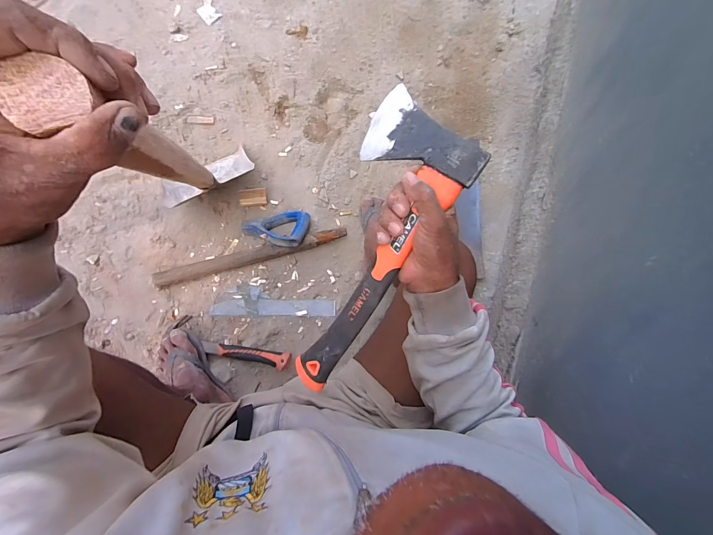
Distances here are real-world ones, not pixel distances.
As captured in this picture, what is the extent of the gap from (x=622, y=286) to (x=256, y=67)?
1200mm

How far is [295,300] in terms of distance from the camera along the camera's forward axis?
89.7 cm

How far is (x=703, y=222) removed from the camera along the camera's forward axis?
15.30 inches

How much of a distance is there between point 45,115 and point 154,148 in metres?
0.12

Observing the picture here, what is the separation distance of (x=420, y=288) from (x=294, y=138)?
85.1cm

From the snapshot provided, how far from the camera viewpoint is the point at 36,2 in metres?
1.21

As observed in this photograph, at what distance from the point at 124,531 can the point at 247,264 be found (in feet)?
2.45

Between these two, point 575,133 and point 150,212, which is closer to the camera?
point 575,133

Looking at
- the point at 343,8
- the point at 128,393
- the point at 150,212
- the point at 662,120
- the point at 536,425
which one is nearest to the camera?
the point at 536,425

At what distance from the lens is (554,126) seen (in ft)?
2.79

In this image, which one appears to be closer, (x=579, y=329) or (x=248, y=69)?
(x=579, y=329)

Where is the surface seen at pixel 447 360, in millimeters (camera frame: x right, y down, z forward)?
(107, 110, 395)

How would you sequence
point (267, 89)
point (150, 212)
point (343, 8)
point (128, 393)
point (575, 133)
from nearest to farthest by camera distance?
point (128, 393) → point (575, 133) → point (150, 212) → point (267, 89) → point (343, 8)

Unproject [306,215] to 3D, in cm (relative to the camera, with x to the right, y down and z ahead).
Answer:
(-13.7, -14.3, 93.1)

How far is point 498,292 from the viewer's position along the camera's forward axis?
2.877ft

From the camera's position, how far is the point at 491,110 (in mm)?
1088

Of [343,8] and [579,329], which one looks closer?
[579,329]

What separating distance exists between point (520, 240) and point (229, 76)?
104.8 cm

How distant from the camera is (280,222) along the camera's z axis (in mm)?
936

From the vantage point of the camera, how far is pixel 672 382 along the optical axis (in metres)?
0.35

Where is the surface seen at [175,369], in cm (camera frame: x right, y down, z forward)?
(-41.1, 23.2, 76.4)

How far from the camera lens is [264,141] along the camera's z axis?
1.04 m

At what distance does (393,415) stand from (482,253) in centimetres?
59.8
